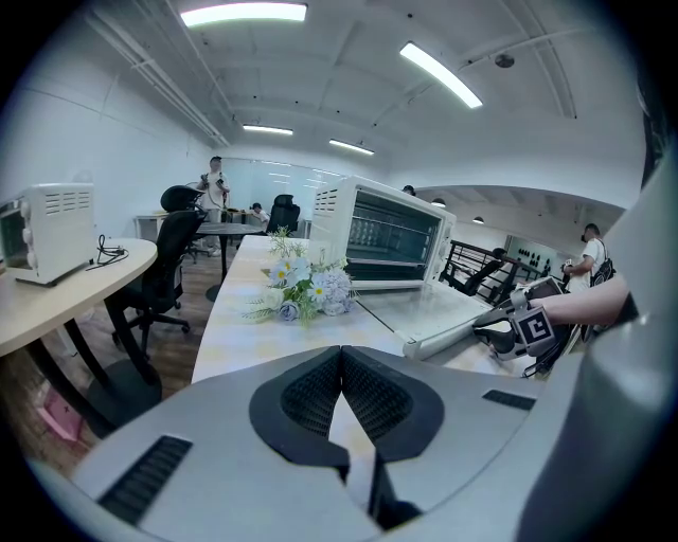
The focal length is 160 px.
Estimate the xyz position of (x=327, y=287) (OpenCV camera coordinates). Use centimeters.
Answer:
(-2.6, 3.5, 29.4)

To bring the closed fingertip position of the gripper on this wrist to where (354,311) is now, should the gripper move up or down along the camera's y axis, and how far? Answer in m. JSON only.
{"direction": "down", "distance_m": 0.044}

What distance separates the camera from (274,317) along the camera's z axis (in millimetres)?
287

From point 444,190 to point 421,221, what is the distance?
4.32 m

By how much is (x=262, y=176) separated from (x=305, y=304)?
5632mm

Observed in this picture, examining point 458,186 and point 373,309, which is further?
point 458,186

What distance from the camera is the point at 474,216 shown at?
4141mm

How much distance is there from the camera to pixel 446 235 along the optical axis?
0.47 m

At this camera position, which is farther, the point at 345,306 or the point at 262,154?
the point at 262,154

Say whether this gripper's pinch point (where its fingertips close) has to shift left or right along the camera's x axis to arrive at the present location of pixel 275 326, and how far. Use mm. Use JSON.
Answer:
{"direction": "left", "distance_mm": 125}

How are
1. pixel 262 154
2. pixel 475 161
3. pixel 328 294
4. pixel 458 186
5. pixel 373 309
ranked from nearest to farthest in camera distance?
pixel 328 294, pixel 373 309, pixel 475 161, pixel 458 186, pixel 262 154

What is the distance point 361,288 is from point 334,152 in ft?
19.09

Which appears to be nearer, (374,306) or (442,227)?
(374,306)

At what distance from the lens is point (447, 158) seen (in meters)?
3.08

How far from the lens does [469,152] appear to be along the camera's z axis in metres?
2.52

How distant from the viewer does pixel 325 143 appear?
4.47 meters

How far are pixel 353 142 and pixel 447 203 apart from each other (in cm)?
397.0

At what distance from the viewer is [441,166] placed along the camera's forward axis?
331.3 centimetres

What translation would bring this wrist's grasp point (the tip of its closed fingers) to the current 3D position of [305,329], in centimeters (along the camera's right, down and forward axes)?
(-7.2, 5.6, 16.2)

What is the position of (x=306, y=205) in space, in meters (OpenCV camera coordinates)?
(-1.183, -2.116, 5.130)

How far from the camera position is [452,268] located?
2173 millimetres

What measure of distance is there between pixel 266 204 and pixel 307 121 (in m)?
2.97

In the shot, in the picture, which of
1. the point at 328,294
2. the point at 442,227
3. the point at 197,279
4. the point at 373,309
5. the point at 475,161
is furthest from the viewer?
the point at 475,161

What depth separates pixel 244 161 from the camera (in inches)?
158.01

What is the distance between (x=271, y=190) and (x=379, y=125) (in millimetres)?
3860

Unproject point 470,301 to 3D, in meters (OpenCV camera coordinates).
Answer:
(0.492, 0.125, 0.508)

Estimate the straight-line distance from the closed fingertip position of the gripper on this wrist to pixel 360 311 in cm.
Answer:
25.1
